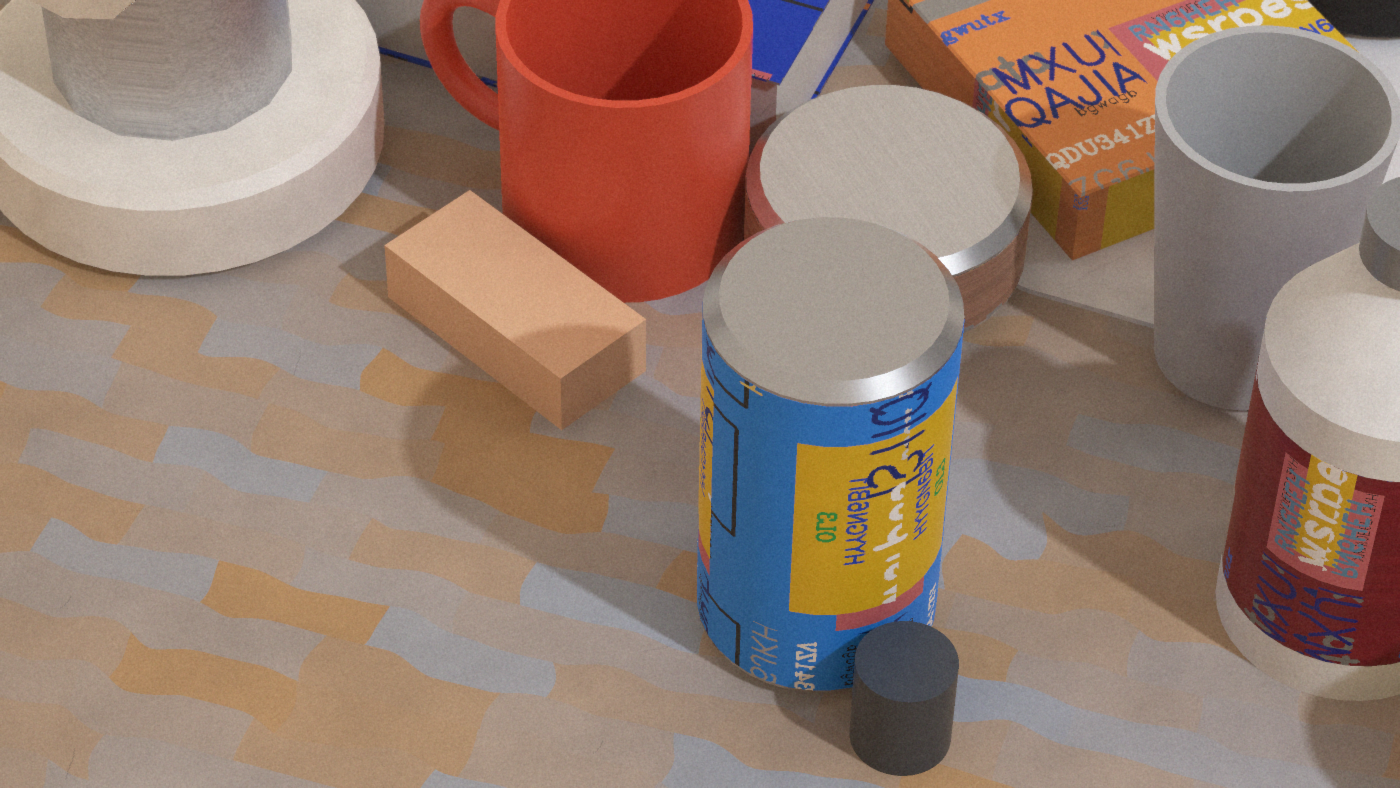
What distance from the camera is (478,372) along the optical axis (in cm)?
103.1

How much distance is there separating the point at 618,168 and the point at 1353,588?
245 millimetres

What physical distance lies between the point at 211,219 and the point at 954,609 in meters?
0.250

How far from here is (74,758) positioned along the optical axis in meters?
0.932

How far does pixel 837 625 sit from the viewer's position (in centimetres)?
92.5

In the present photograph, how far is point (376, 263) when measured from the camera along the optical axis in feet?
3.481

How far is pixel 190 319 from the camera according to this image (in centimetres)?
104.4

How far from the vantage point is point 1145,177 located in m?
1.052

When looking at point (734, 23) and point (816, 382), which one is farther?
point (734, 23)

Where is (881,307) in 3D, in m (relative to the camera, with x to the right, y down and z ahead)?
(0.045, -0.022, 0.880)

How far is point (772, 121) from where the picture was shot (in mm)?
1081

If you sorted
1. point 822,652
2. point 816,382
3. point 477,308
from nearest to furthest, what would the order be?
point 816,382 → point 822,652 → point 477,308

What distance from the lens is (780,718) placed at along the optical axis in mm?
944

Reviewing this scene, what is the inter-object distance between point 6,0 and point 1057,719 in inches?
17.10

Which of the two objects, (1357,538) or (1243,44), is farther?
(1243,44)

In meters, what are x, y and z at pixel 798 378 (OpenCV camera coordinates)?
(0.024, -0.004, 0.863)

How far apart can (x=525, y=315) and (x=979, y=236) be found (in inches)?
5.27

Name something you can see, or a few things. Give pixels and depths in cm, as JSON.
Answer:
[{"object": "cylinder", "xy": [903, 698], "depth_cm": 91.0}, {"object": "mug", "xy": [612, 160], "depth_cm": 100.9}]
